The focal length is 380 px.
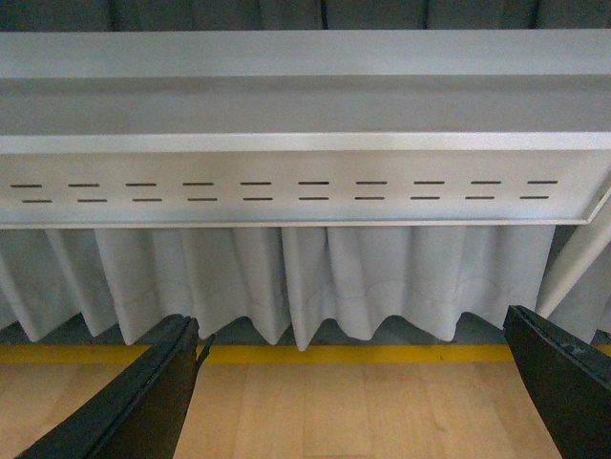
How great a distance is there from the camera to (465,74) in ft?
1.782

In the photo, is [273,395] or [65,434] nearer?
[65,434]

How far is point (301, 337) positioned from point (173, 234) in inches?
12.47

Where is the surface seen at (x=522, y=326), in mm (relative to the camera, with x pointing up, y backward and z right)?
(-22, -90, 52)

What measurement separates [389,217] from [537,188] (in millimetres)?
219

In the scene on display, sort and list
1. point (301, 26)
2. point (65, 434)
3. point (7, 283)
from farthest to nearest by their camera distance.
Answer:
1. point (7, 283)
2. point (301, 26)
3. point (65, 434)

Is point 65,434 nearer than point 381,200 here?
Yes

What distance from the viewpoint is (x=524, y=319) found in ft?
0.293

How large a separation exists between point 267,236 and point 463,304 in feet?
1.222

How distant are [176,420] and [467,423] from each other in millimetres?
750

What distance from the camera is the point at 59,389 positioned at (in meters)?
0.792

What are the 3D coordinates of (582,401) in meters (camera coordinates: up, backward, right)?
(-0.033, -0.074, 0.054)

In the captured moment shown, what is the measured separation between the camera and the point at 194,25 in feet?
1.688

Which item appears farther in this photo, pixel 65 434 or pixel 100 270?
pixel 100 270

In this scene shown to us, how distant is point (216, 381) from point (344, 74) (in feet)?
2.079

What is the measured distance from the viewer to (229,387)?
2.530 feet

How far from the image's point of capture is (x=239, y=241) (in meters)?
0.681

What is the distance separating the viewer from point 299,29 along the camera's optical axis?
51.8cm

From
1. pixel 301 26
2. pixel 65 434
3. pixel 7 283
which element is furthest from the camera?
pixel 7 283

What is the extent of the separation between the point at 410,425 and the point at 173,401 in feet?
2.343

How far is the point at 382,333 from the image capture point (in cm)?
85.1

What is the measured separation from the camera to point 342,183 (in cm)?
56.0

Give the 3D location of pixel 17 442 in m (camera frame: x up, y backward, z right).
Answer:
(-0.377, -0.684, -0.523)
